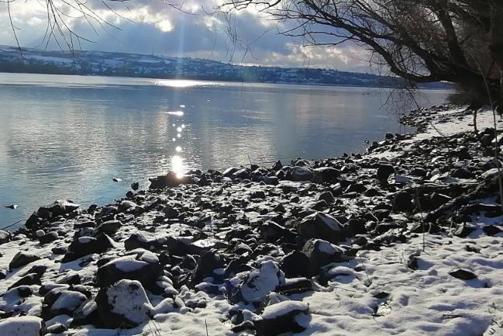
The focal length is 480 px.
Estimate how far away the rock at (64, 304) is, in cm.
407.4
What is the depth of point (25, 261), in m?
5.852
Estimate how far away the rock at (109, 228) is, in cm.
679.7
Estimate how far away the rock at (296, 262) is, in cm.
437.9
